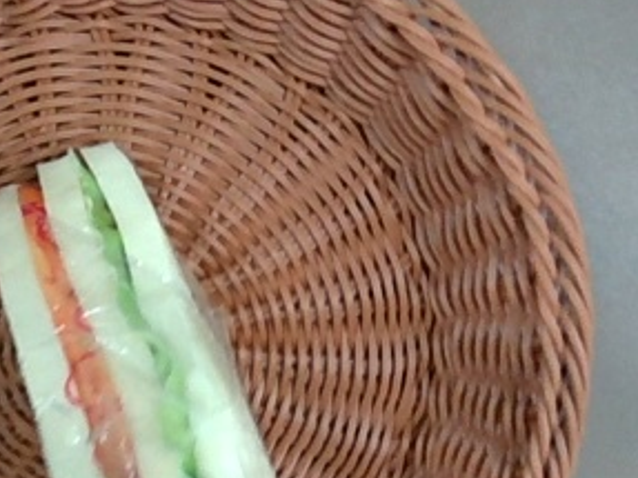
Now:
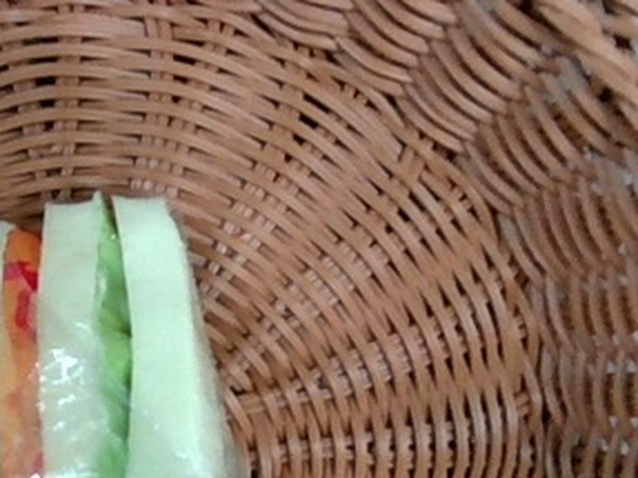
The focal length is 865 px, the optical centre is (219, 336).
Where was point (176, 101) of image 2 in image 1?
[121, 83]
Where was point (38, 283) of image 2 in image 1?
[47, 210]
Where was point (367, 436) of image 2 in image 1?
[293, 298]
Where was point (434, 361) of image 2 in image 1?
[332, 237]
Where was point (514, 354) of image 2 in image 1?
[393, 226]
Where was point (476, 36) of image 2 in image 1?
[309, 5]
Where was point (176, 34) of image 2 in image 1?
[114, 37]
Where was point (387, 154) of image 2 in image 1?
[275, 96]
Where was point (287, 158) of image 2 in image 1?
[204, 110]
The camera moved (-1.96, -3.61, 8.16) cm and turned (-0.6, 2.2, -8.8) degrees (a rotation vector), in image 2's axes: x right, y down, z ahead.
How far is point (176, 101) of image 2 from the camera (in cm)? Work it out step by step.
Match in image 1: (121, 83)
Lens distortion: small
Corrected for the turn = (121, 83) rotated by (0.6, -2.2, 8.8) degrees = (128, 57)
Parallax in x = 128 - 176 = -48 px
Pixels from centre = 128 - 219 = -91 px
Depth = (focal length * move right - pixels from centre * move ahead) / parallax = (865 * (-1.96) - (-91) * 8.16) / (-48) = (-1695.4 - (-742.56)) / (-48) = -952.84 / (-48) = 19.9 cm
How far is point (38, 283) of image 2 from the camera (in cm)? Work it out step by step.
Match in image 1: (47, 210)
Lens distortion: small
Corrected for the turn = (47, 210) rotated by (0.6, -2.2, 8.8) degrees = (34, 172)
Parallax in y = 172 - 283 = -111 px
Pixels from centre = 172 - 336 = -164 px
Depth = (focal length * move down - pixels from centre * move ahead) / parallax = (865 * (-3.61) - (-164) * 8.16) / (-111) = (-3122.65 - (-1338.24)) / (-111) = -1784.41 / (-111) = 16.1 cm
